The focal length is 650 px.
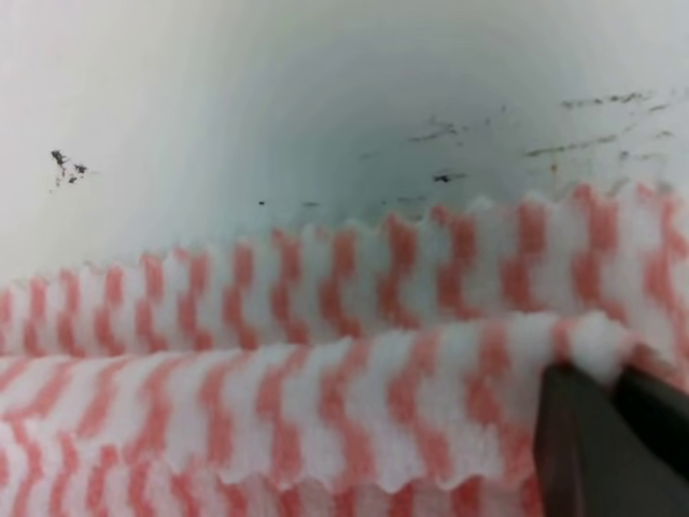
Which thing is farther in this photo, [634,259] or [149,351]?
[149,351]

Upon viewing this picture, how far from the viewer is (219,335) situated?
176 mm

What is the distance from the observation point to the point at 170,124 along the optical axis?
19.0cm

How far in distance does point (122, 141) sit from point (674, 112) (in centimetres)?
14.7

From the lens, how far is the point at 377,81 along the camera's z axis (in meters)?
0.165

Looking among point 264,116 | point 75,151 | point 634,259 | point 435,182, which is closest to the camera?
point 634,259

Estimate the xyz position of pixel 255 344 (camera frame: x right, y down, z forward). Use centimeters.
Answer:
(-2.0, 1.7, 17.1)

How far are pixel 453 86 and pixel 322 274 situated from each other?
55 millimetres

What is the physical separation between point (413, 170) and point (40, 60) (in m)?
0.135

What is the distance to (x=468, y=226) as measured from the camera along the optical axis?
15.0cm

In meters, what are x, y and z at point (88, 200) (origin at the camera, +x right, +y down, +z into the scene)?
(-0.074, -0.023, 0.200)

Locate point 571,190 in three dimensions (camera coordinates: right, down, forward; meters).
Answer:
(0.052, -0.019, 0.143)

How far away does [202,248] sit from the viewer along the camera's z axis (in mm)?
180

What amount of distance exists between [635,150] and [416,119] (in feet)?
0.163

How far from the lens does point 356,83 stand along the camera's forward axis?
16.8 centimetres

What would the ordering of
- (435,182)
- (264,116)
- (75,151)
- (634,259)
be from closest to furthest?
(634,259), (435,182), (264,116), (75,151)

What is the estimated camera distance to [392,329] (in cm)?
15.6

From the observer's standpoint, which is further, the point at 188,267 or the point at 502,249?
the point at 188,267

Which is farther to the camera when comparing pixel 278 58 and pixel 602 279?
pixel 278 58

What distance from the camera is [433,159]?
6.18 inches

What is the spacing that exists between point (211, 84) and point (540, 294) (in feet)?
0.354

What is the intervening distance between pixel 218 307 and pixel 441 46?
0.088m

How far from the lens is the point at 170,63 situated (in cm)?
19.3
